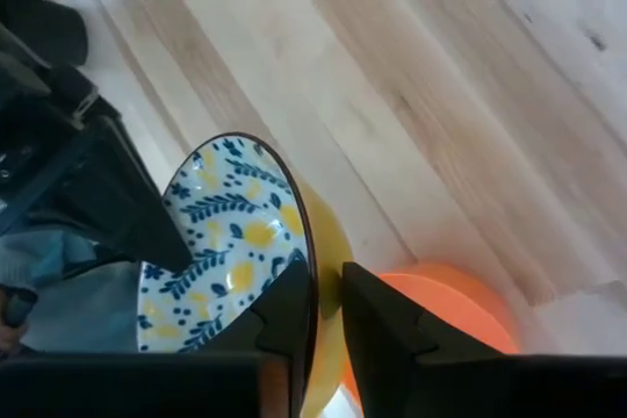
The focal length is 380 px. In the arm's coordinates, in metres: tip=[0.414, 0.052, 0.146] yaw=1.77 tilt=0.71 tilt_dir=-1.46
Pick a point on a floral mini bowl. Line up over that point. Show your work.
Floral mini bowl: at (242, 207)
Spot straight below the gripper: (475, 186)
Gap right in the picture ~ -0.057 m
Gap up in the picture ~ 0.006 m (measured parallel to the ground, though from here the point appears below the landing spot)
Picture right, in the arm's axes = (cos(yaw), sin(yaw)) = (cos(1.77), sin(1.77)) = (-0.198, 0.980)
Picture up, in the arm's axes = (-sin(yaw), cos(yaw)) = (-0.980, -0.198)
Move = gap right * picture right + gap up * picture up = -0.057 * (-0.198, 0.980) + 0.006 * (-0.980, -0.198) = (0.005, -0.057) m
New position = tip + move = (0.414, 0.052) + (0.005, -0.057) = (0.419, -0.005) m
Length of the move = sqrt(0.005**2 + (-0.057)**2) = 0.057 m
Lined up to begin with (within 0.02 m)? 0.057 >= 0.02, so no
